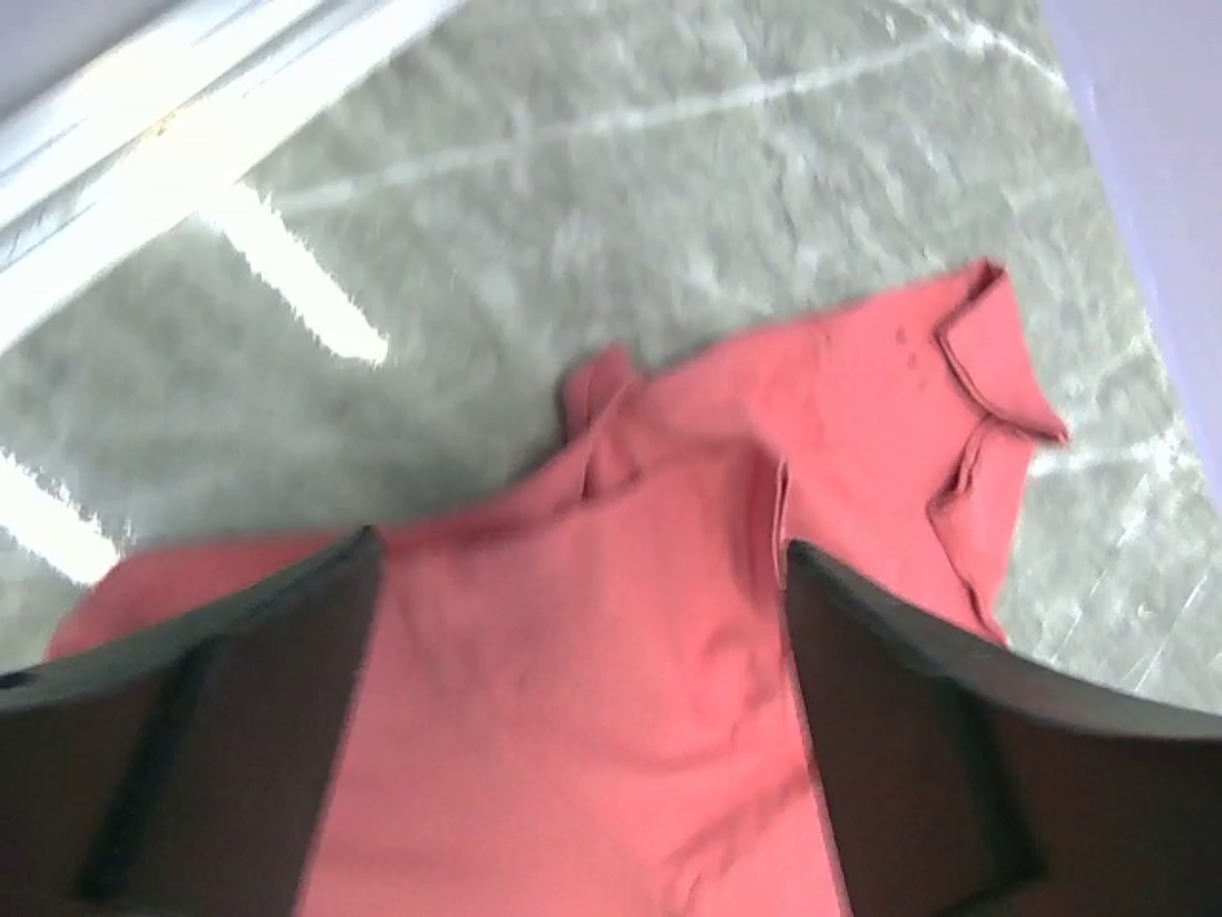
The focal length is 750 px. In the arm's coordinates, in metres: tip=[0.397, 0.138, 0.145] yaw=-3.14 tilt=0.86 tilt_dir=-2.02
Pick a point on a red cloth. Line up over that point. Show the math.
Red cloth: at (631, 650)
Spot straight below the gripper: (426, 468)
Offset right in the picture ≈ 0.085 m
Offset up in the picture ≈ -0.082 m
Picture right, in the arm's axes = (cos(yaw), sin(yaw)) = (cos(-3.14), sin(-3.14)) = (-1.000, -0.002)
Picture up, in the arm's axes = (-sin(yaw), cos(yaw)) = (0.002, -1.000)
Move = offset right × picture right + offset up × picture up = 0.085 × (-1.000, -0.002) + (-0.082) × (0.002, -1.000) = (-0.085, 0.082) m
Goal = tip + move = (0.397, 0.138) + (-0.085, 0.082) = (0.312, 0.220) m
Length of the move = √((-0.085)² + 0.082²) = 0.118 m
Already lined up (within 0.02 m)? 0.118 ≥ 0.02, so no
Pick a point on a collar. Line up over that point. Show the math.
Collar: at (984, 383)
Spot straight below the gripper: (426, 468)
Offset right in the picture ≈ 0.278 m
Offset up in the picture ≈ 0.031 m
Picture right, in the arm's axes = (cos(yaw), sin(yaw)) = (cos(-3.14), sin(-3.14)) = (-1.000, -0.002)
Picture up, in the arm's axes = (-sin(yaw), cos(yaw)) = (0.002, -1.000)
Move = offset right × picture right + offset up × picture up = 0.278 × (-1.000, -0.002) + 0.031 × (0.002, -1.000) = (-0.278, -0.032) m
Goal = tip + move = (0.397, 0.138) + (-0.278, -0.032) = (0.119, 0.106) m
Length of the move = √((-0.278)² + (-0.032)²) = 0.280 m
Already lined up (within 0.02 m)? 0.280 ≥ 0.02, so no
